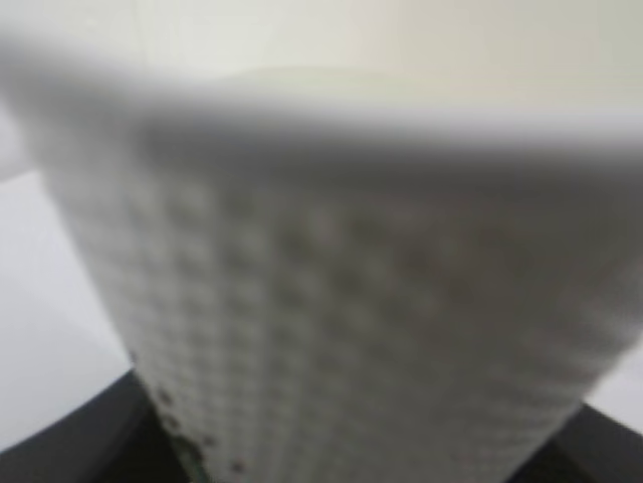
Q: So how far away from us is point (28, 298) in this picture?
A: Its depth is about 0.250 m.
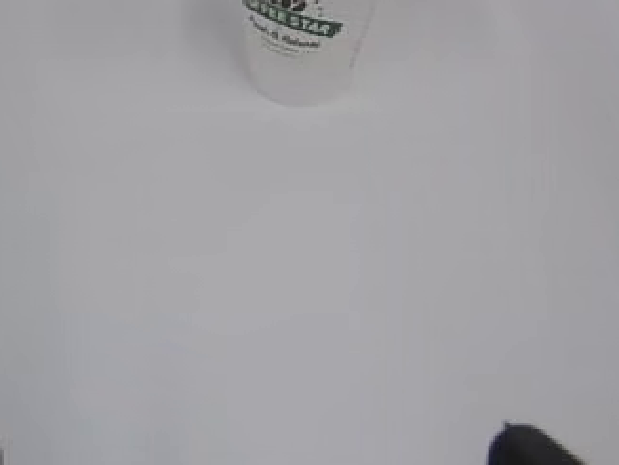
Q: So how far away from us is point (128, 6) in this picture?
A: Its depth is about 0.554 m.
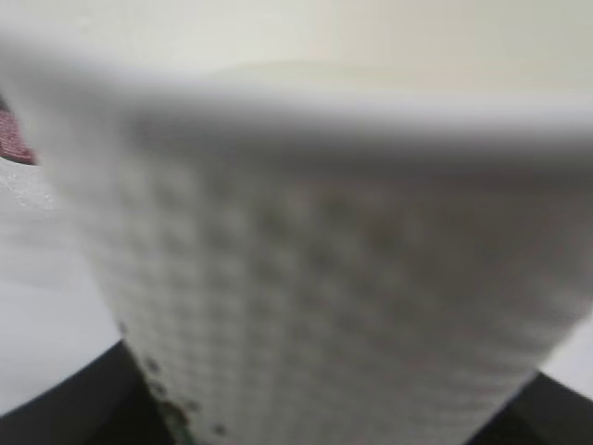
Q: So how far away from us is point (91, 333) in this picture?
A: Its depth is about 0.216 m.
